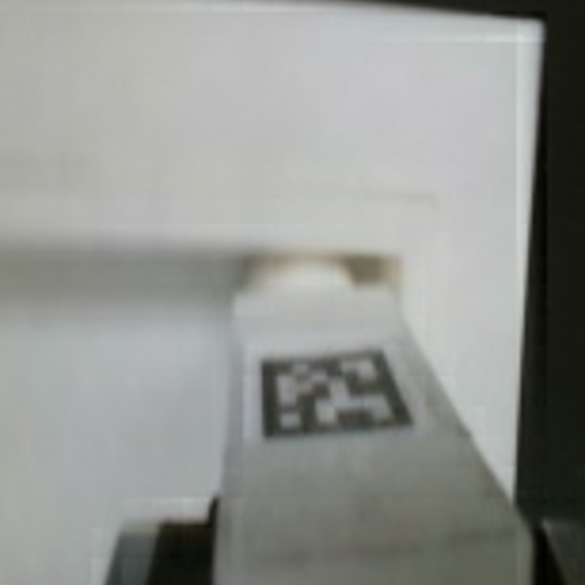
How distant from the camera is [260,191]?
12.4 cm

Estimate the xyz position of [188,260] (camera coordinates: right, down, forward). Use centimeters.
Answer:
(-2.6, -0.5, 14.9)

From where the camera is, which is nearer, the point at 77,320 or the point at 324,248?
the point at 324,248

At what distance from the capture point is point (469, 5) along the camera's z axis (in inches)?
5.74

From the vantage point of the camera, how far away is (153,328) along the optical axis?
15.1 centimetres

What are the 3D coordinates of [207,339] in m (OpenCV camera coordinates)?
(-0.022, 0.007, 0.153)

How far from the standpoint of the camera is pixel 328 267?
127 mm

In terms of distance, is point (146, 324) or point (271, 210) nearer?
point (271, 210)

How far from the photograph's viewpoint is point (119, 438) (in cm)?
15.5

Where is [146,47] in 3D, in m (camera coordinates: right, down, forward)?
(-0.029, -0.027, 0.118)

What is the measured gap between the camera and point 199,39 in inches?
4.65

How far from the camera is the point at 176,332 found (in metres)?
0.152

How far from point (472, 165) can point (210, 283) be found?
6.5cm

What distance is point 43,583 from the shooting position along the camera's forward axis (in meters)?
0.160

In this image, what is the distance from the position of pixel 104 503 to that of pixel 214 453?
2.9 centimetres

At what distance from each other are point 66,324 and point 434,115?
0.092m

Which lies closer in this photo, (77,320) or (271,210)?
(271,210)

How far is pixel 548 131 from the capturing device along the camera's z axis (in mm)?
152

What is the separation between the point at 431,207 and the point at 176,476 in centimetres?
7.7

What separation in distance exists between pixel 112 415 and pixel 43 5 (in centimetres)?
6.2

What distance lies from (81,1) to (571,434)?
13.8cm
